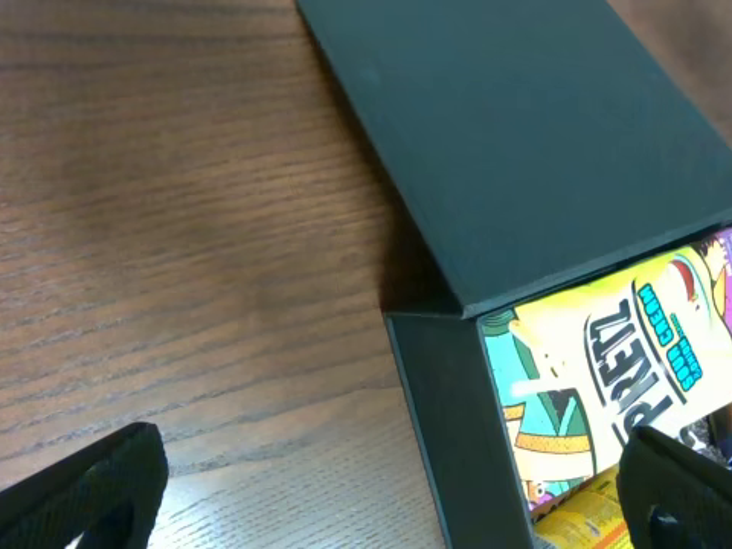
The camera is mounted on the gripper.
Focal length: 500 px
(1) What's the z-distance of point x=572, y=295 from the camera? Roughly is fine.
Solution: 8 in
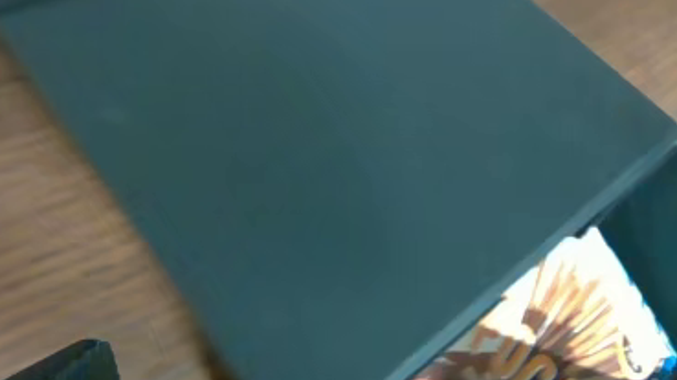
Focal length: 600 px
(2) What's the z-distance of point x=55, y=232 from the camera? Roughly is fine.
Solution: 8 in
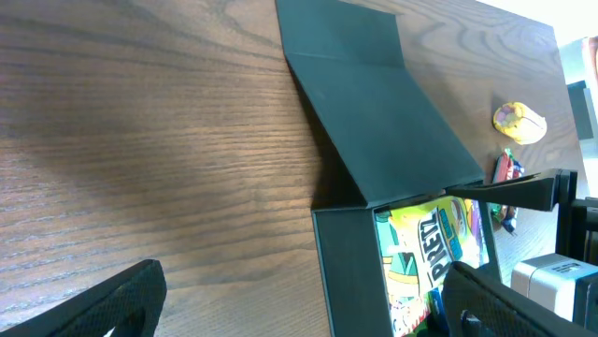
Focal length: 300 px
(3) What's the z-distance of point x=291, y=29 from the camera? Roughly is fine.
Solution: 13 in
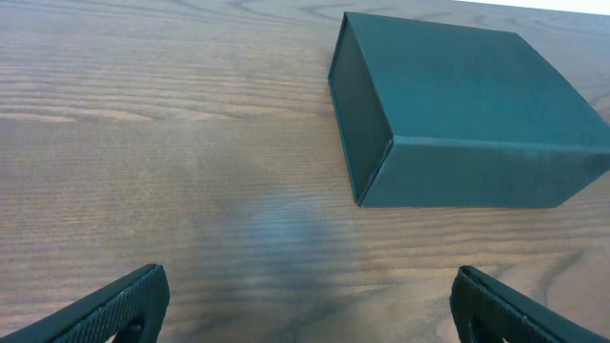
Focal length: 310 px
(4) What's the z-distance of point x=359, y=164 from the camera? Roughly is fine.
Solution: 10 in
